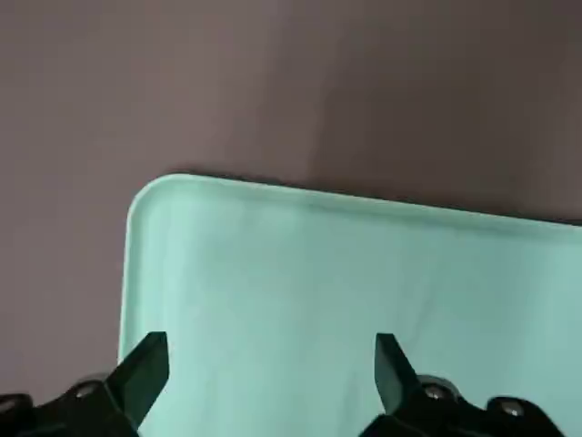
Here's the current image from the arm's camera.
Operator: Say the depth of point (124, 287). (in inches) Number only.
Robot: 9.0
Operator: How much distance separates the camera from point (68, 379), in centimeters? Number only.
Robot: 24.6
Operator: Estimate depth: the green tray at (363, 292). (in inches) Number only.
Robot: 9.2
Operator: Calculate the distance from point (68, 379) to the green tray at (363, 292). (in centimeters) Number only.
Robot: 21.4
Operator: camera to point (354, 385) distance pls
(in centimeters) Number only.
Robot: 24.0
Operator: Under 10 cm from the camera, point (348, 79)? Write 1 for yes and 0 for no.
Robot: 0
